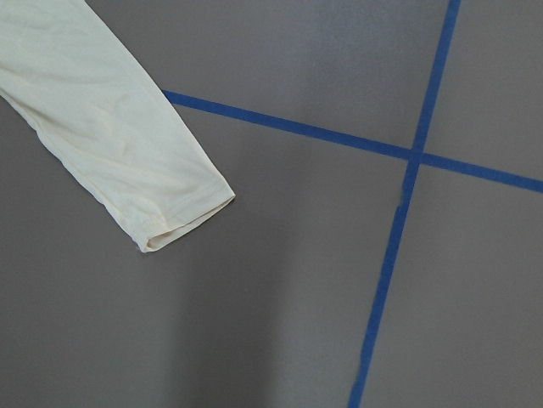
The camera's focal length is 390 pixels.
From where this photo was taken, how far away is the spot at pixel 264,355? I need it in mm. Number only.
344
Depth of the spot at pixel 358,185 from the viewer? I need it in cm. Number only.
34.4
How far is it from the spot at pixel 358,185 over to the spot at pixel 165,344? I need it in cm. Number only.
22.1
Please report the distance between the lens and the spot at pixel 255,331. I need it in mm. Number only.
345
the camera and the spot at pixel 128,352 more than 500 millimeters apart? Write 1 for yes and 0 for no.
0
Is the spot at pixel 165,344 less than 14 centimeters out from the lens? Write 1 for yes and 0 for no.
0
